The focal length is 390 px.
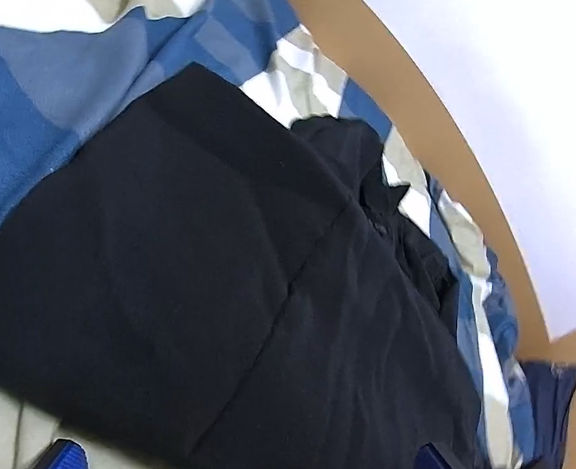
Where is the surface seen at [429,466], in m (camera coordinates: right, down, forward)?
(0.043, 0.064, 0.093)

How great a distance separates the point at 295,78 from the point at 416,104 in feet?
1.73

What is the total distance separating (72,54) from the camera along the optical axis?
20.5 centimetres

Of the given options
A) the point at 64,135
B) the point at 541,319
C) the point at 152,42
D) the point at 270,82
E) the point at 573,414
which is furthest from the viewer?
the point at 541,319

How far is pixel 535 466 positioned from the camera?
0.46 meters

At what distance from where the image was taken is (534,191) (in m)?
1.05

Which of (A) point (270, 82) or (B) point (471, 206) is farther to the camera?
(B) point (471, 206)

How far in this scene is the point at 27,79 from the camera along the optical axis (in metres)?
0.16

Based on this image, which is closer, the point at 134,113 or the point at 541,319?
the point at 134,113

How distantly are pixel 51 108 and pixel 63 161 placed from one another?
38 mm

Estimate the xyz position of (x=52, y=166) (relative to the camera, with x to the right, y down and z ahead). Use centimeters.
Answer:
(-10.0, -3.5, 14.9)

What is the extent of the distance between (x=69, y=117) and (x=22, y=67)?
4.9 cm

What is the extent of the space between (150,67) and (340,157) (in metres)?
0.17

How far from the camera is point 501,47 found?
35.09 inches

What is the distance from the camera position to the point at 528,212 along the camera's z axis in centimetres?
108.0

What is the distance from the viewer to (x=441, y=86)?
99.0cm

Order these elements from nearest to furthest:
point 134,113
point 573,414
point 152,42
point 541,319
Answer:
1. point 134,113
2. point 152,42
3. point 573,414
4. point 541,319

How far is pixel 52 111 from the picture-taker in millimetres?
166

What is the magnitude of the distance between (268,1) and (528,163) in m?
0.84

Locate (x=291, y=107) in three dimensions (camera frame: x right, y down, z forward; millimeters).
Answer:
(8, -173, 512)

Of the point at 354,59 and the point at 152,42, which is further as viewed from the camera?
the point at 354,59

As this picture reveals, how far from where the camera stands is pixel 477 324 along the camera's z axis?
80.1cm

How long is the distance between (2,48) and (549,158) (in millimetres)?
1260
